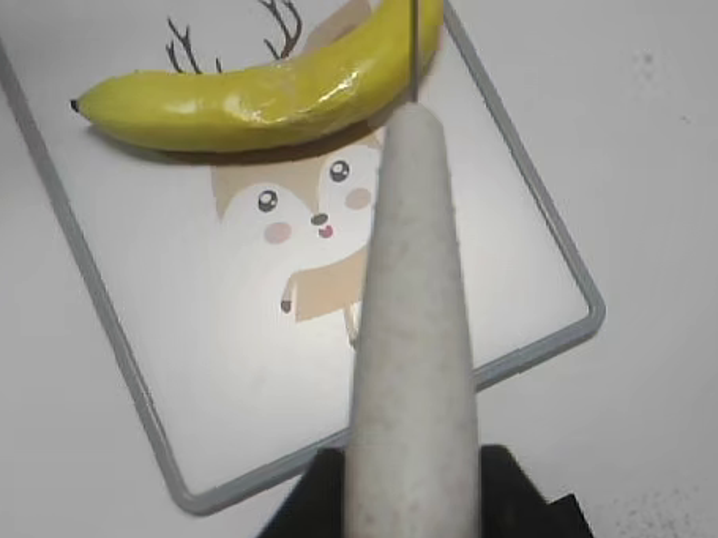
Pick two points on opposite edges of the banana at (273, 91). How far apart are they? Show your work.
Physical size ≈ 14.7 cm
Endpoints: (113, 137), (411, 52)
Size in pixels = √((411 − 113)² + (137 − 52)²) = 310 px
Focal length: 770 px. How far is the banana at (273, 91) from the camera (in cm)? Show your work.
Depth = focal length × physical size ÷ size in pixels = 770 × 14.7 ÷ 310 = 36.5 cm
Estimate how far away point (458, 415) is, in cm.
9.8
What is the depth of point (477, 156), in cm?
39.4
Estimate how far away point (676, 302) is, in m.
0.388
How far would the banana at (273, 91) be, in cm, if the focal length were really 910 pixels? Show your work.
Depth = focal length × physical size ÷ size in pixels = 910 × 14.7 ÷ 310 = 43.2 cm
